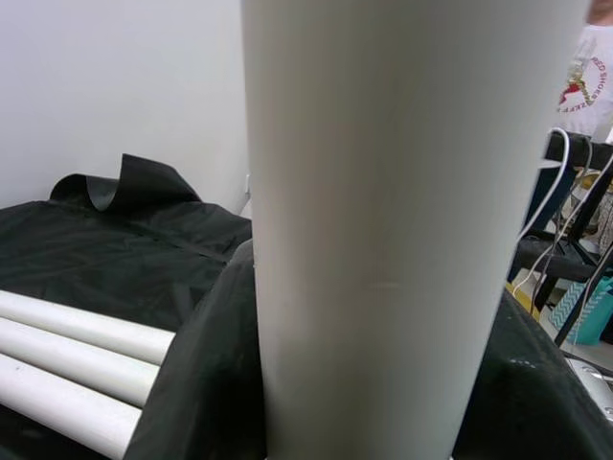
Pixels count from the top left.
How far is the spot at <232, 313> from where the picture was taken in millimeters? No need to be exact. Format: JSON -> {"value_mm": 63}
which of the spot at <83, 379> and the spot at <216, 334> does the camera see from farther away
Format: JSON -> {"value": "spot at <83, 379>"}
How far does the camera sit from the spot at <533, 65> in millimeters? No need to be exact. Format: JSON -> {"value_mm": 51}
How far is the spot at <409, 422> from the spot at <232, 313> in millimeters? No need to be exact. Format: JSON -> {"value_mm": 31}
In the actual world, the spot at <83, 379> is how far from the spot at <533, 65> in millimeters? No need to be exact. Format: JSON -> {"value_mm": 366}
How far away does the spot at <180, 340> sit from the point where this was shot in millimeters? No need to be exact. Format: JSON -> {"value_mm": 62}
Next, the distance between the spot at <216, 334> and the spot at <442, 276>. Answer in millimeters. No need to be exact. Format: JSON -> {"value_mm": 36}
